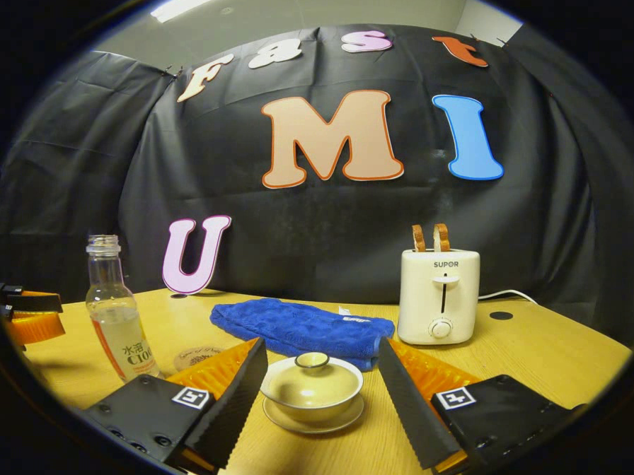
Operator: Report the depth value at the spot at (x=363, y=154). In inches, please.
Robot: 21.9in
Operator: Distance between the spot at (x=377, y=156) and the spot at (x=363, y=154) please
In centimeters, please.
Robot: 3.8cm
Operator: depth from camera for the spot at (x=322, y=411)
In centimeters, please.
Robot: 12.3cm
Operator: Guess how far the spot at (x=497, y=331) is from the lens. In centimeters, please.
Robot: 28.5cm
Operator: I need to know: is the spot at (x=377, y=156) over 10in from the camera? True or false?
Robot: True
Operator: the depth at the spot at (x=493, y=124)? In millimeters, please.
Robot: 429mm
